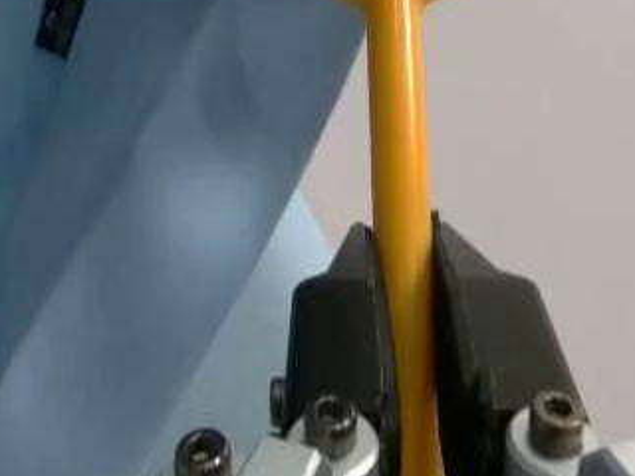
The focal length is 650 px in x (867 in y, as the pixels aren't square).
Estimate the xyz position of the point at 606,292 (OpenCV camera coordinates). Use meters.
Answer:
(0.250, 0.036, 0.546)

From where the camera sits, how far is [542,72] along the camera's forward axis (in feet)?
1.81

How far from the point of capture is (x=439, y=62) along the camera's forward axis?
1.813ft

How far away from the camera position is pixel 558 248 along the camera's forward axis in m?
0.55

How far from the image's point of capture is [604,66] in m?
0.55

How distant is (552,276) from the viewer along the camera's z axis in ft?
1.80

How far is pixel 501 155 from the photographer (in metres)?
0.55

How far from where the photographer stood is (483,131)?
0.56 meters

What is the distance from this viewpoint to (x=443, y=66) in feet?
1.83

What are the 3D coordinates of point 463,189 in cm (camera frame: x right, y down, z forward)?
(12.6, -3.1, 55.5)

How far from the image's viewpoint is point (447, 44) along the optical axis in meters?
0.56
